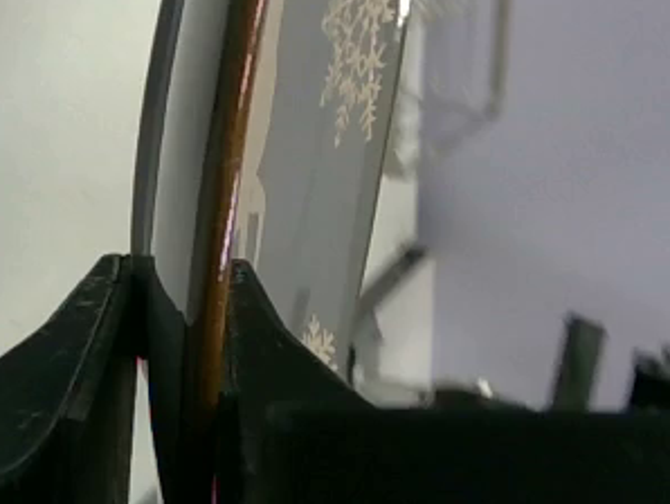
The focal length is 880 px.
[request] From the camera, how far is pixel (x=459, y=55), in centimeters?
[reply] 100.3 centimeters
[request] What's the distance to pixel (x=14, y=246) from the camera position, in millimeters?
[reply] 406 millimeters
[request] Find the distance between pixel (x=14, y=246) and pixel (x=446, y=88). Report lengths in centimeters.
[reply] 69.9 centimeters
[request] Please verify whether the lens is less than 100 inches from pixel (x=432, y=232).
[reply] yes
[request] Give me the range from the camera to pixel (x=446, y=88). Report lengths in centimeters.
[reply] 102.0 centimeters
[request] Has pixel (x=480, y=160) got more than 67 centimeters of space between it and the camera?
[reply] yes
